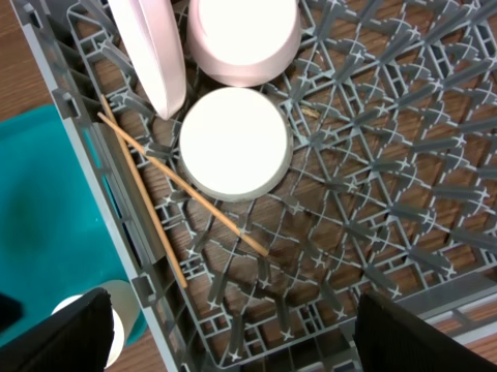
Would the grey dish rack at <448, 236> remain out of reach after the fingertips travel 89 cm straight toward it? Answer: nope
With respect to the wooden chopstick at <249, 239>, what is the relative position of the grey dish rack at <448, 236> along the camera's left/right, up/down and forward/back axes? Measure in cm. No need to be exact. Answer: right 23, up 0, forward 2
State which way the teal tray at <4, 175> must move sideways for it to be horizontally centred in the photo. Answer: right
Is the wooden chopstick at <249, 239> down or up from the teal tray at <4, 175>, going by the image? Answer: down
